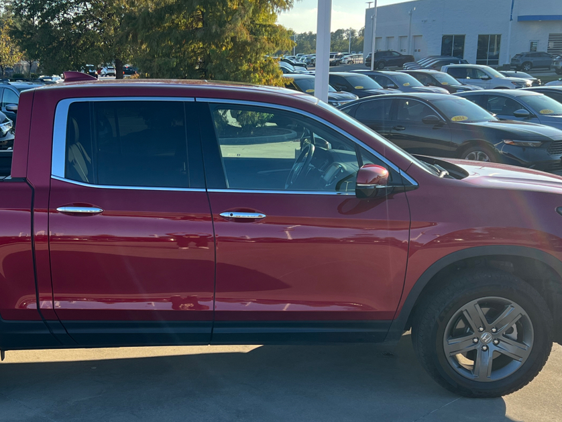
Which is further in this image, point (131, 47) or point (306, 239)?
point (131, 47)

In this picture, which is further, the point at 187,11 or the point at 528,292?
the point at 187,11

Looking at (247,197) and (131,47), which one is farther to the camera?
(131,47)

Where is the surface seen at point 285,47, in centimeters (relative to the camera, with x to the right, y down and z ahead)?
(6, -335, 1578)

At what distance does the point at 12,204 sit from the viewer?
4.24m

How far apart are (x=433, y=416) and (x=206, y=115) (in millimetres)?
2280

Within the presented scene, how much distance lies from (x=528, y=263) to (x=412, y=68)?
144 ft

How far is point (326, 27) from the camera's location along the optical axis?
1237cm

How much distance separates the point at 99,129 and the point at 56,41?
24101mm

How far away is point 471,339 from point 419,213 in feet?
2.88

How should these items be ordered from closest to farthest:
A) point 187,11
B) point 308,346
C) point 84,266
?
point 84,266, point 308,346, point 187,11

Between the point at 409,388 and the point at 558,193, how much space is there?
5.03 ft

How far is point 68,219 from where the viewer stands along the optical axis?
4259 mm

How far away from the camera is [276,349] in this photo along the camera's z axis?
5.66 meters

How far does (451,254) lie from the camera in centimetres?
468

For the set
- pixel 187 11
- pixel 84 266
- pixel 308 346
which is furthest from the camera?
pixel 187 11

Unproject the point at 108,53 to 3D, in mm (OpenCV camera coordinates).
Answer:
(-6079, -5556, 26193)

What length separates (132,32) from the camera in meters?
15.9

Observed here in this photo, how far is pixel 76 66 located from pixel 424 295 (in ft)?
80.9

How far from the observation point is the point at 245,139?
4.63 m

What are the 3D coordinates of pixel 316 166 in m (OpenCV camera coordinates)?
(0.21, -0.27, 4.72)

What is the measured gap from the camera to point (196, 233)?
435 centimetres

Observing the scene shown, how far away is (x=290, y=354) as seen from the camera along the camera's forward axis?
557 cm
